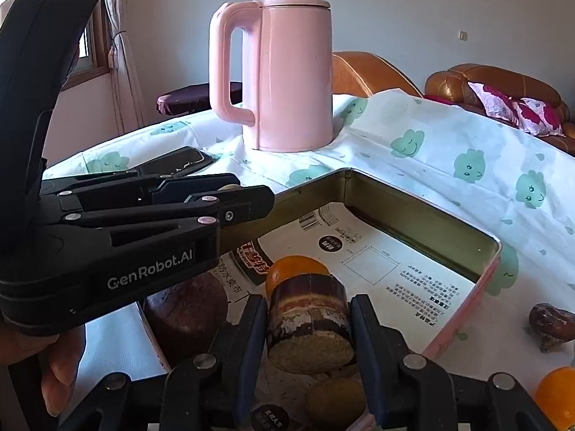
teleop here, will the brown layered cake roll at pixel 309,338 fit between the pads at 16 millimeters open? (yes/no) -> no
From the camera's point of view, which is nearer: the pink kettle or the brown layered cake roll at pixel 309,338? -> the brown layered cake roll
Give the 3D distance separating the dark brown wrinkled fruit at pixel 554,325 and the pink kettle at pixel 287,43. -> 399 millimeters
